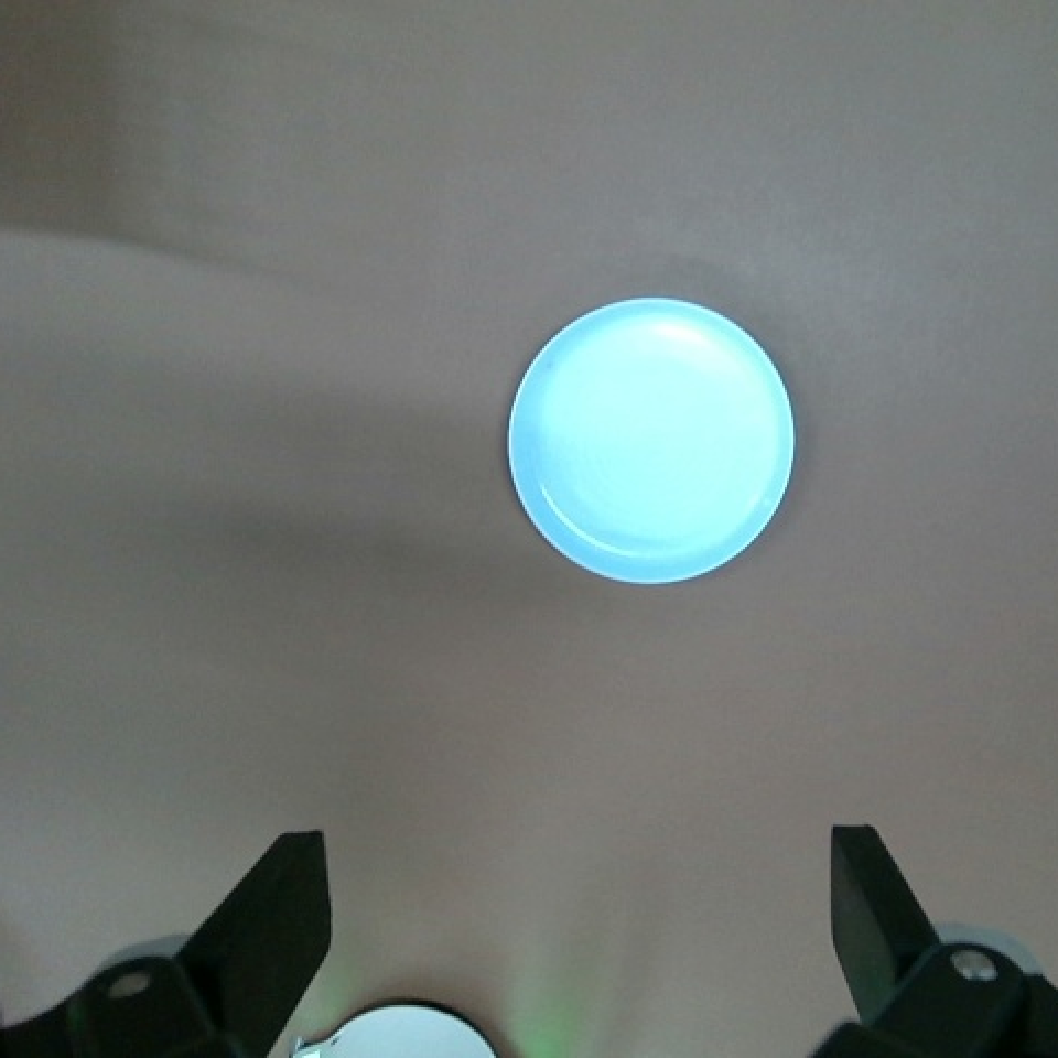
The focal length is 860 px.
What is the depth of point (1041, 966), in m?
0.663
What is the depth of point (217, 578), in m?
0.583
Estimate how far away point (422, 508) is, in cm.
57.4
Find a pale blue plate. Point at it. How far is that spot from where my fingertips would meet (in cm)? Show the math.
Where the fingertips would meet: pixel (579, 843), depth ≈ 16.4 cm
Pale blue plate: pixel (653, 441), depth ≈ 56.0 cm
Forward = object depth - fingertip depth = 56.0 - 16.4 = 39.6 cm
Right of the fingertips ≈ 2.2 cm
Down from the fingertips ≈ -11.9 cm
Distance = √(forward² + right² + down²) = √(39.6² + 2.2² + (-11.9)²) = 41.4 cm
